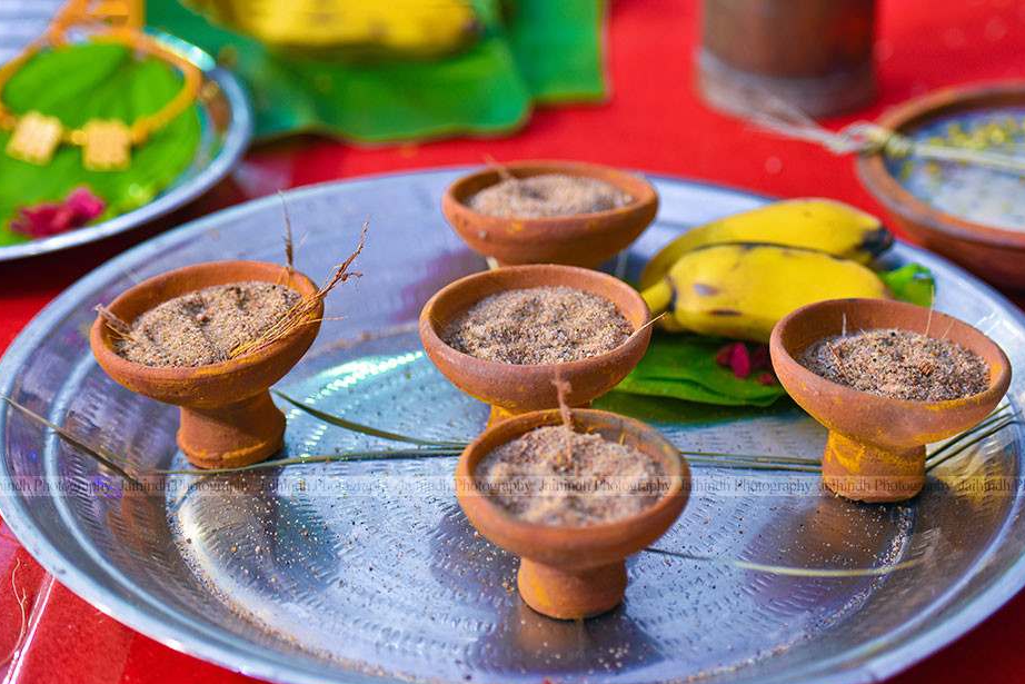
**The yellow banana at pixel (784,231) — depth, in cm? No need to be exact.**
65 centimeters.

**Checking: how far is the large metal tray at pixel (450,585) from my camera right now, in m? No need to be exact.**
About 0.53 meters from the camera.

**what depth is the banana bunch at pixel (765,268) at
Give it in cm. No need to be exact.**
62 centimeters from the camera.

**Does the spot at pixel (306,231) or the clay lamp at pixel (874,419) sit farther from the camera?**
The spot at pixel (306,231) is further.

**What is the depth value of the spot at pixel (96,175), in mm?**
Around 814 millimeters.

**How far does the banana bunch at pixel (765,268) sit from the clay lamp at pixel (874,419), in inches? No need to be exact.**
Somewhere around 5 inches.

